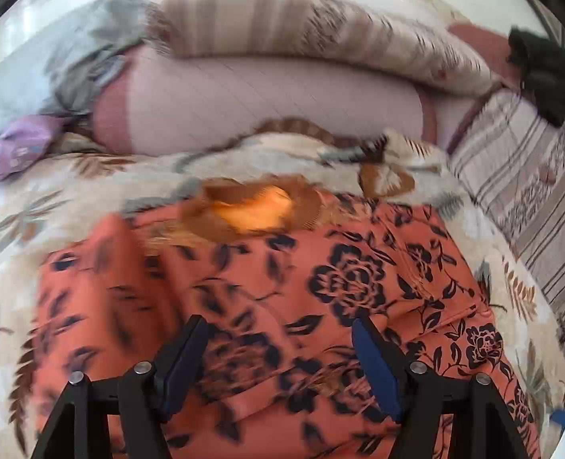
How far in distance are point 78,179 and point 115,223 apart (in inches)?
8.54

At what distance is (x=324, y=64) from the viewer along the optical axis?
0.382 m

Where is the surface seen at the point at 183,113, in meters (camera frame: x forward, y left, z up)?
(0.363, 0.167, 0.202)

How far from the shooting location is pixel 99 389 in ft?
0.167

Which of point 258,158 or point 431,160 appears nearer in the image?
point 258,158

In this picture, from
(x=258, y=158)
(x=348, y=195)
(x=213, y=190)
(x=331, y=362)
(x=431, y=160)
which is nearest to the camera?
(x=331, y=362)

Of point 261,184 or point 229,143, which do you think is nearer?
point 261,184

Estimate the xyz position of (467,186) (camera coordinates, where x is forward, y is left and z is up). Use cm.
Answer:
(44.4, -42.9, 11.3)

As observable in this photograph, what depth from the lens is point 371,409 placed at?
0.138m

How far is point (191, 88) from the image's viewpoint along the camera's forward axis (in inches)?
13.65

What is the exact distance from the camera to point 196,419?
11.5 cm

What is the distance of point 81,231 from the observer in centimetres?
21.6

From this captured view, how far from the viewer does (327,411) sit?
13.6 centimetres

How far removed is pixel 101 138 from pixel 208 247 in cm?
35.8

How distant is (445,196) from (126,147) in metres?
0.610

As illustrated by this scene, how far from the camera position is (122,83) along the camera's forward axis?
31.1 cm

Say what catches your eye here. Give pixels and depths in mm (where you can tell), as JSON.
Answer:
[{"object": "small purple cloth", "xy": [14, 148]}, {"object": "cream leaf-print blanket", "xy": [59, 203]}, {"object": "orange floral garment", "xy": [318, 284]}, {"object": "pale pink bolster", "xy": [262, 108], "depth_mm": 391}, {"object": "striped cushion", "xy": [298, 24]}]

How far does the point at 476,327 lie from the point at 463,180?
1.322 ft
